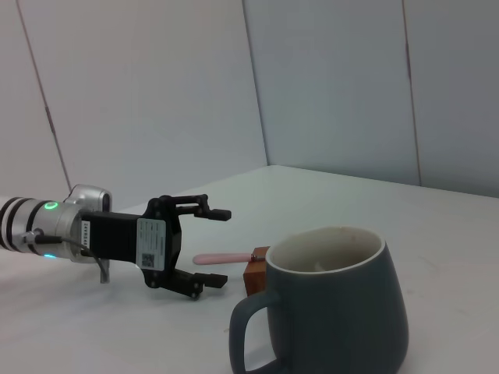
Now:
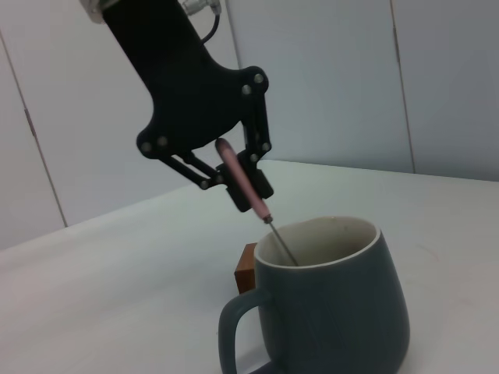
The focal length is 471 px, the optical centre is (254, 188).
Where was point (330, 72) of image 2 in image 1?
[342, 83]
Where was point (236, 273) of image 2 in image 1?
[245, 274]
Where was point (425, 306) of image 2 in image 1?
[424, 315]
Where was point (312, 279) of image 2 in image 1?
[320, 284]
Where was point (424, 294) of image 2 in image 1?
[424, 304]
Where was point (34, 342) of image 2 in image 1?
[51, 331]
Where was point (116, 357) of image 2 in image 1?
[130, 349]
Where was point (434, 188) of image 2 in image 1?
[439, 201]
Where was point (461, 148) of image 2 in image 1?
[467, 163]
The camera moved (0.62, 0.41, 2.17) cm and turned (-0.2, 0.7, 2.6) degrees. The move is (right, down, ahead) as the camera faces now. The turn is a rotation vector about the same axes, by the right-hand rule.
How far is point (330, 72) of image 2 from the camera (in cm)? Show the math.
Same point in image 1: (342, 83)
Lens distortion: small
Without the rotation = (342, 83) rotated by (0.2, -0.7, -2.6) degrees = (331, 78)
Shift in y = 78 - 72 = 6 px, too small to triangulate
Depth ≈ 77.1 cm
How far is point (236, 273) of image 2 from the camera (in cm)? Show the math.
Same point in image 1: (245, 274)
Lens distortion: small
Without the rotation = (245, 274) rotated by (0.2, -0.7, -2.6) degrees = (243, 273)
Shift in x = 243 - 236 = 7 px, too small to triangulate
Depth ≈ 41.1 cm
